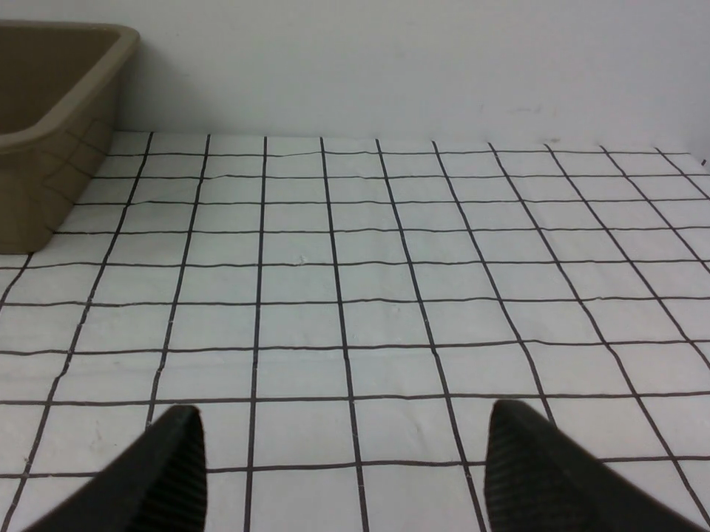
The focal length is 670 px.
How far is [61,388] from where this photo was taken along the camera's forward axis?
32.5 centimetres

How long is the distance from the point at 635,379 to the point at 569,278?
9.1 centimetres

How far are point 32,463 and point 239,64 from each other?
0.36 m

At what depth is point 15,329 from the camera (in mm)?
359

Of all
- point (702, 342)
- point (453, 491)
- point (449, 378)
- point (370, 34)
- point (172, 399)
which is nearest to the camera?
point (453, 491)

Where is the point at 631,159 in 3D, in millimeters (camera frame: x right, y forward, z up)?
(235, 585, 90)

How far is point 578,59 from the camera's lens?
559 mm

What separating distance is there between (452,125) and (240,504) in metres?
0.40

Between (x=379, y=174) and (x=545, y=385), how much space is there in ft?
0.80

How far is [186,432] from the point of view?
3.98 inches

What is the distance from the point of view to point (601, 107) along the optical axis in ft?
1.92

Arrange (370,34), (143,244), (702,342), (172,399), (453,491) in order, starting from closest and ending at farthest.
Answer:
(453,491) → (172,399) → (702,342) → (143,244) → (370,34)

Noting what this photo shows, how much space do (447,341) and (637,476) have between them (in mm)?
113

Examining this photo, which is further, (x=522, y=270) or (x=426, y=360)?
(x=522, y=270)

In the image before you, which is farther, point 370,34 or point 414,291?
point 370,34

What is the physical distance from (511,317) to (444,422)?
0.319 feet

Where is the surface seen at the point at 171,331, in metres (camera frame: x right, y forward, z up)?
(-0.101, 0.366, -0.036)

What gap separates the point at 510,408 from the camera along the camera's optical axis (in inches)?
4.38

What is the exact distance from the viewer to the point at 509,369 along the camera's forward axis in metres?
0.36

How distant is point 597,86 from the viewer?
57.2 centimetres

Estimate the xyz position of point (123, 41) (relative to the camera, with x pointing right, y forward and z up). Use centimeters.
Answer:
(-17.0, 49.1, 16.5)

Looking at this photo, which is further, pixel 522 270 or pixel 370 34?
pixel 370 34

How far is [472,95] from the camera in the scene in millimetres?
573
